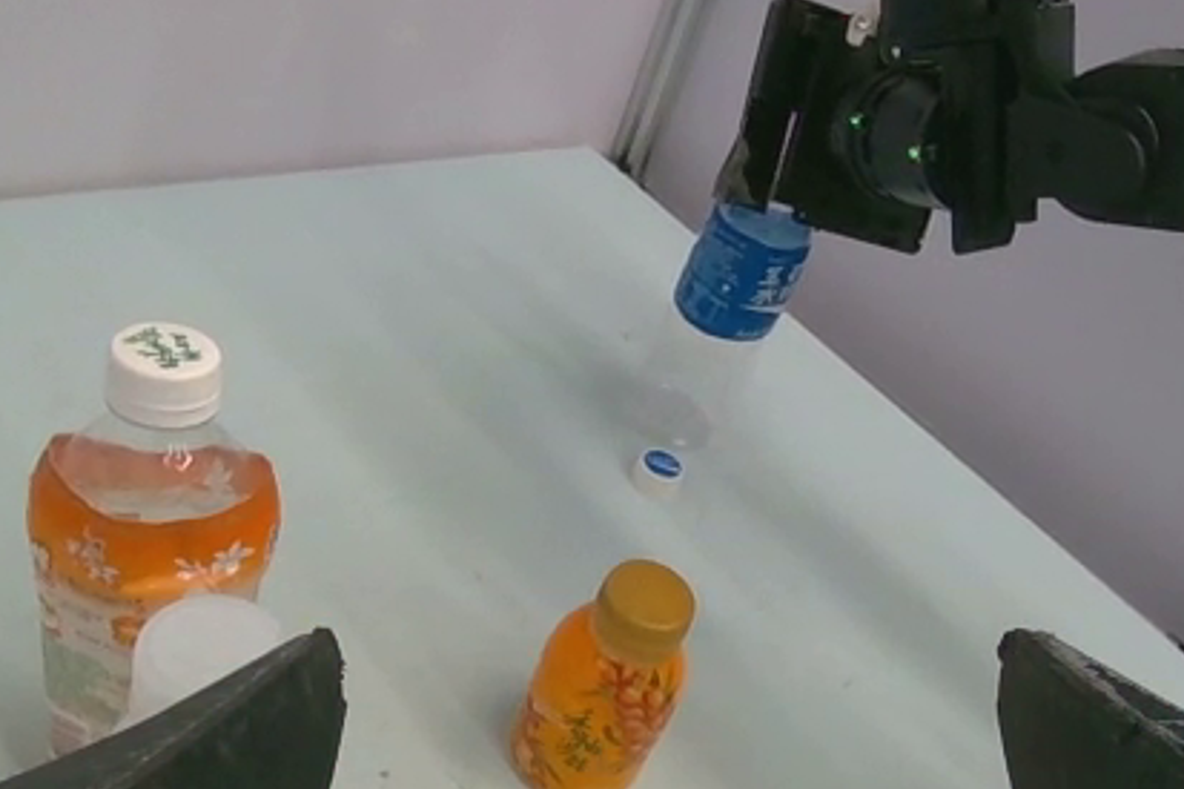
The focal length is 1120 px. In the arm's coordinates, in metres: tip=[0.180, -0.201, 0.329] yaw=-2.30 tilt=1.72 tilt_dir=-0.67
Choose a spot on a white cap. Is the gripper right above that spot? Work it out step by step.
White cap: at (164, 374)
Spot straight below the gripper: below the picture
Offset right in the picture: about -0.110 m
Offset up in the picture: about 0.156 m
Picture right, in the arm's axes = (cos(yaw), sin(yaw)) = (cos(-2.30), sin(-2.30)) = (-0.666, -0.746)
Picture up, in the arm's axes = (-sin(yaw), cos(yaw)) = (0.746, -0.666)
Move = offset right * picture right + offset up * picture up = -0.110 * (-0.666, -0.746) + 0.156 * (0.746, -0.666) = (0.190, -0.022) m
Target = tip + move = (0.180, -0.201) + (0.190, -0.022) = (0.370, -0.223) m
Distance to move = sqrt(0.190^2 + (-0.022)^2) = 0.191 m
Lined up (within 0.02 m)? 0.191 >= 0.02, so no
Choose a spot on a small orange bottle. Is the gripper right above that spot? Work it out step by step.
Small orange bottle: at (609, 669)
Spot straight below the gripper: below the picture
Offset right in the picture: about 0.056 m
Offset up in the picture: about 0.207 m
Picture right, in the arm's axes = (cos(yaw), sin(yaw)) = (cos(-2.30), sin(-2.30)) = (-0.666, -0.746)
Picture up, in the arm's axes = (-sin(yaw), cos(yaw)) = (0.746, -0.666)
Move = offset right * picture right + offset up * picture up = 0.056 * (-0.666, -0.746) + 0.207 * (0.746, -0.666) = (0.117, -0.180) m
Target = tip + move = (0.180, -0.201) + (0.117, -0.180) = (0.297, -0.381) m
Distance to move = sqrt(0.117^2 + (-0.180)^2) = 0.215 m
Lined up (within 0.02 m)? 0.215 >= 0.02, so no
